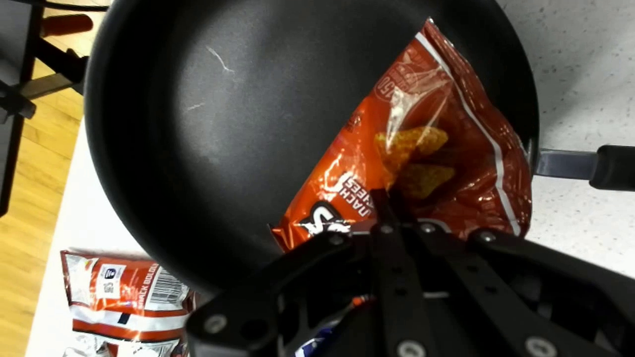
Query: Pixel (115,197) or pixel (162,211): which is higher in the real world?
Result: pixel (115,197)
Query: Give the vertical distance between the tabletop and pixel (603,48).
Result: 0.0 cm
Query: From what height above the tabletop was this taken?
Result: 26.3 cm
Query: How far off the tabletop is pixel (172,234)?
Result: 4.3 cm
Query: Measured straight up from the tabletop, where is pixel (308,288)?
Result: 18.4 cm
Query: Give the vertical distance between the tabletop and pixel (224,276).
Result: 4.2 cm
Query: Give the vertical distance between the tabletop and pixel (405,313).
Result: 20.6 cm
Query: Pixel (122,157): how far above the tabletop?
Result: 4.8 cm
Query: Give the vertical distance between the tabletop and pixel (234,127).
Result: 0.0 cm
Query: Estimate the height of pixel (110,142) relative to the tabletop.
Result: 5.4 cm
